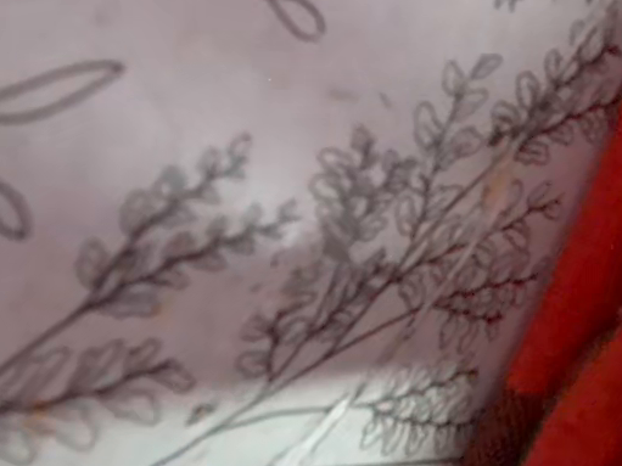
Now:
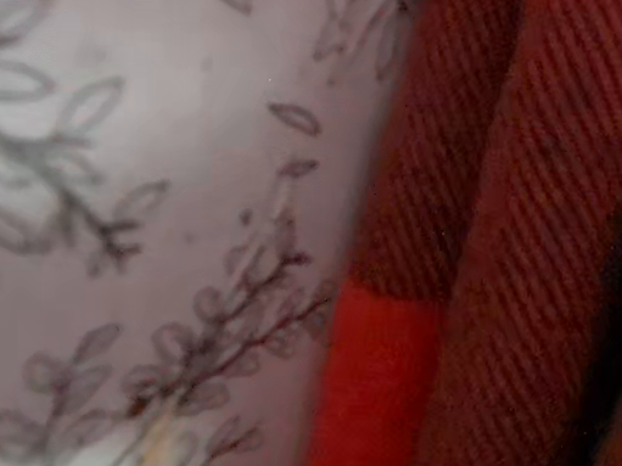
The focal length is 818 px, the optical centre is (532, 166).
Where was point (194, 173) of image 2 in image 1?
out of view
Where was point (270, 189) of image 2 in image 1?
out of view
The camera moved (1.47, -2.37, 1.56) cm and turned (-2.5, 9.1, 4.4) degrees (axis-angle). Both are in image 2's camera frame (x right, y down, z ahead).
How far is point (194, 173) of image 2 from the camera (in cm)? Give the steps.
Same point in image 1: out of view, so can't triangulate
Depth: about 6.1 cm
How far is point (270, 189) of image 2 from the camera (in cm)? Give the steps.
Same point in image 1: out of view, so can't triangulate
Depth: about 6.8 cm
